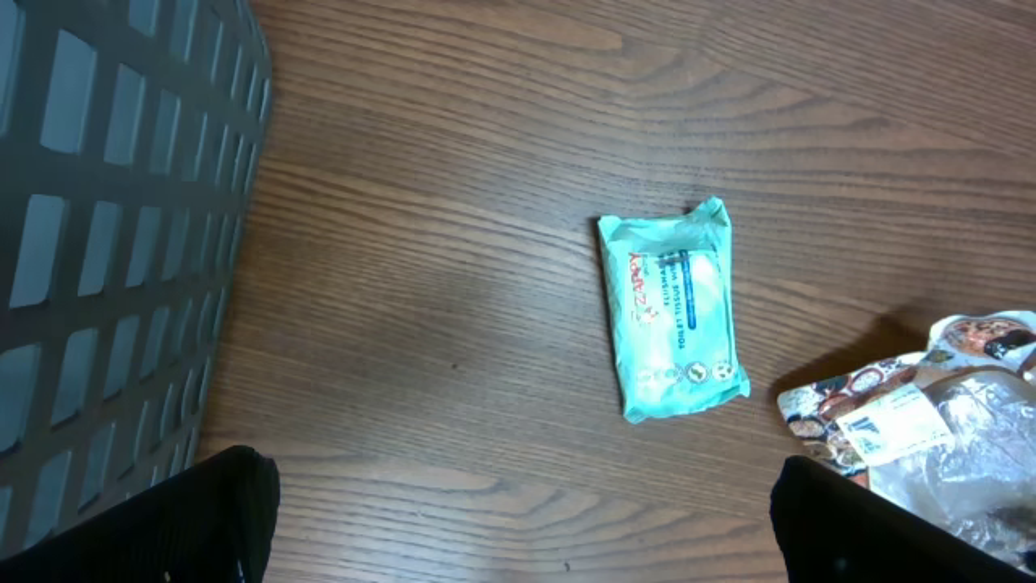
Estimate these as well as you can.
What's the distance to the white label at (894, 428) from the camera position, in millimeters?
311 millimeters
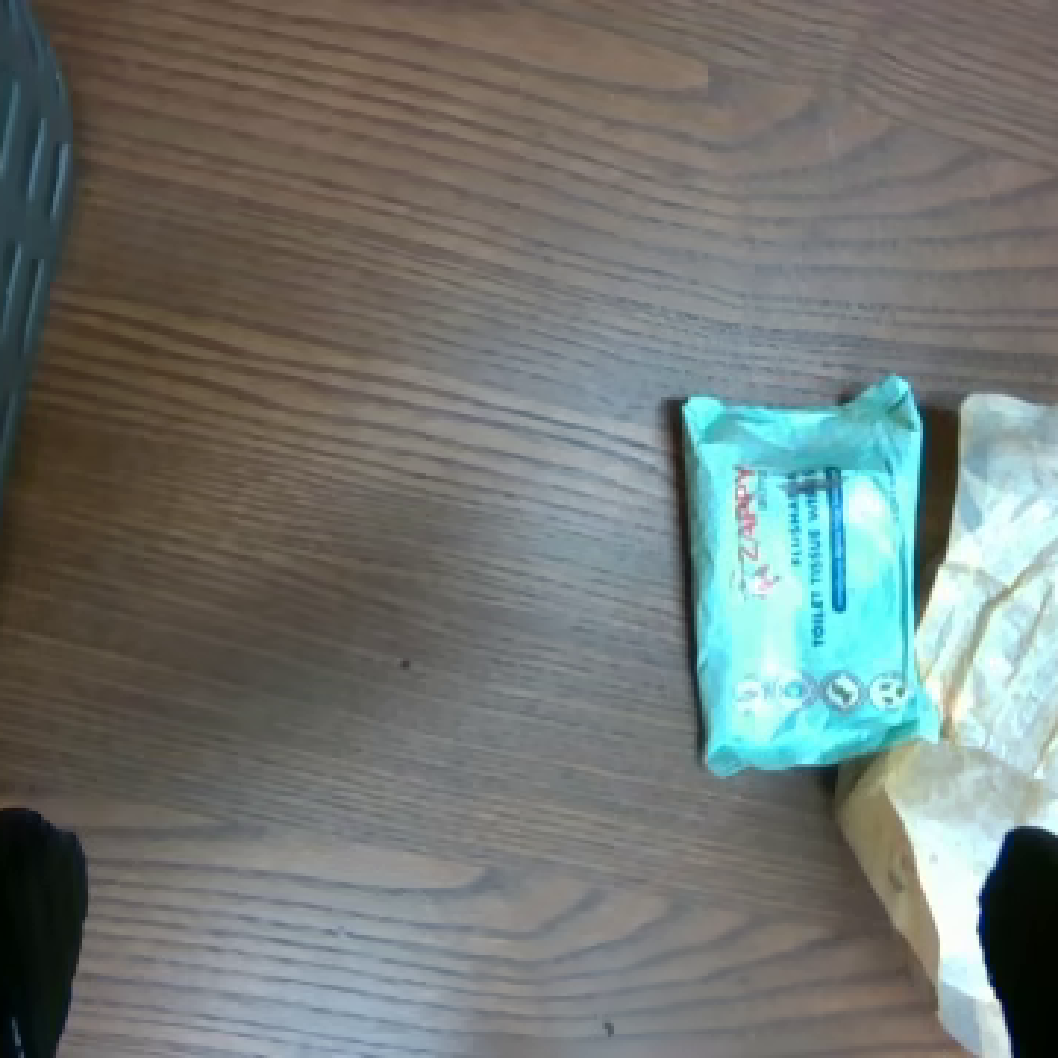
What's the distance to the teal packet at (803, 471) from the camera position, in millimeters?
306 millimeters
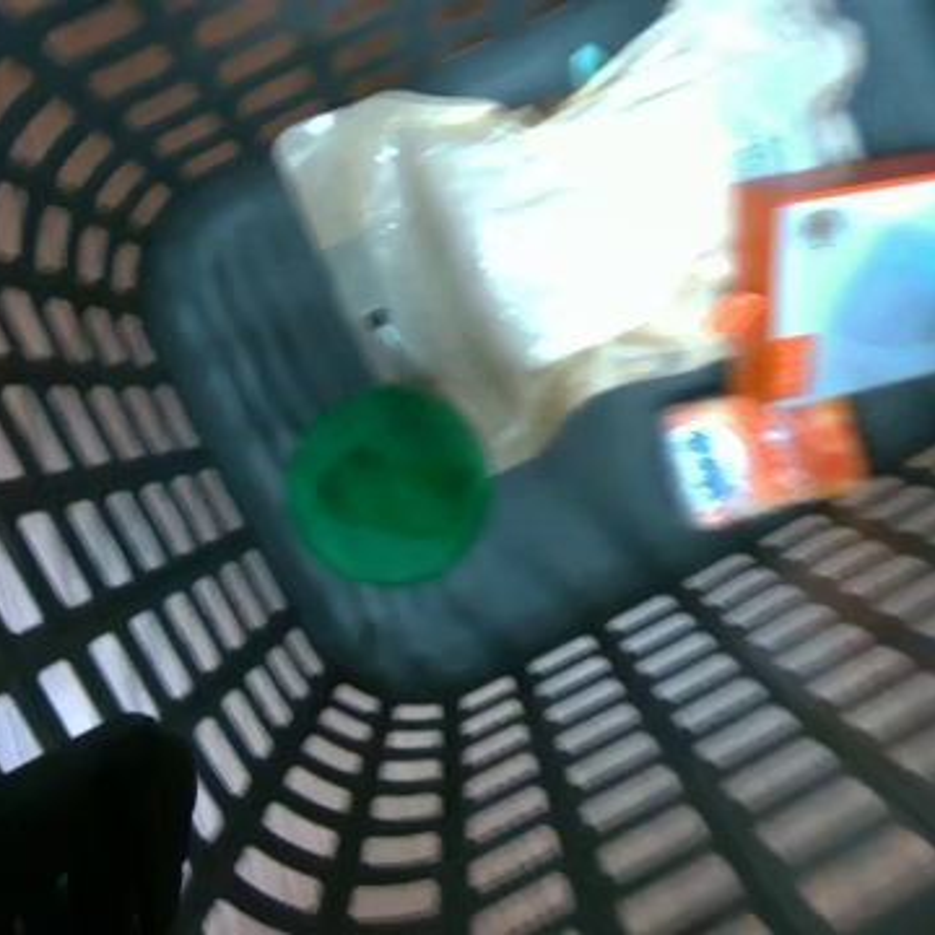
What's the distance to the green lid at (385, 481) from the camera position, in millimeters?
271 millimeters
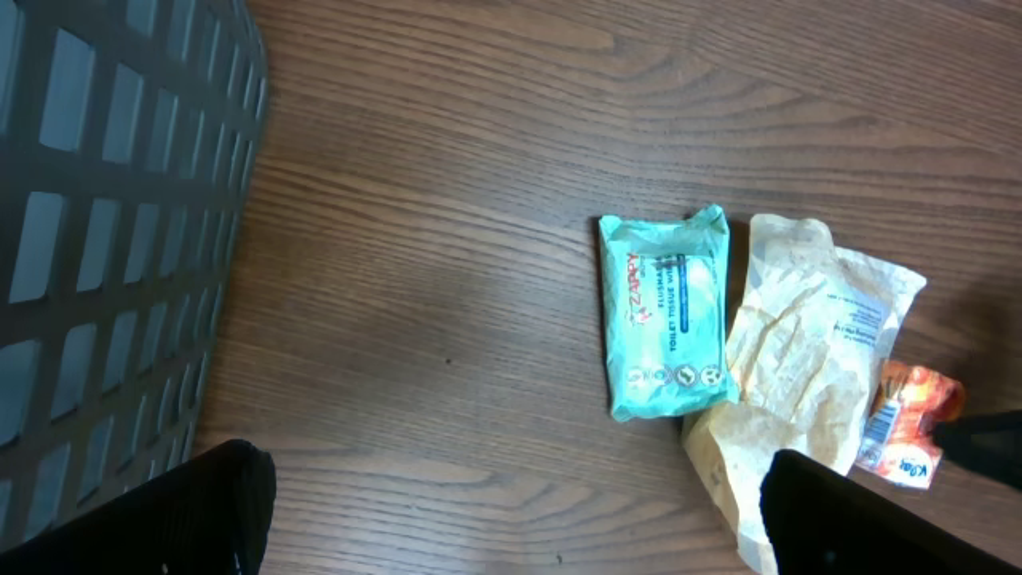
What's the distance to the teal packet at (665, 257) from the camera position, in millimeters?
306 millimeters
